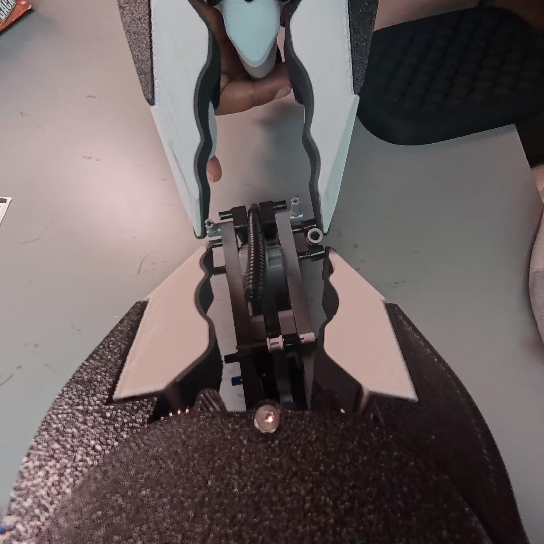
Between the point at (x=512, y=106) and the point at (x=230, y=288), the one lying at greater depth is the point at (x=512, y=106).
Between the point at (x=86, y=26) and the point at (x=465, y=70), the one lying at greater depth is the point at (x=86, y=26).
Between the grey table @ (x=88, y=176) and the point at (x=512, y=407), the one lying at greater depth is the grey table @ (x=88, y=176).
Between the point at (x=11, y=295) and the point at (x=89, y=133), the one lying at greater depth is the point at (x=89, y=133).
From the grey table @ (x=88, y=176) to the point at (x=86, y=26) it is 20 centimeters.
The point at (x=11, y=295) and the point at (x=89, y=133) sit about 16 centimeters from each other.
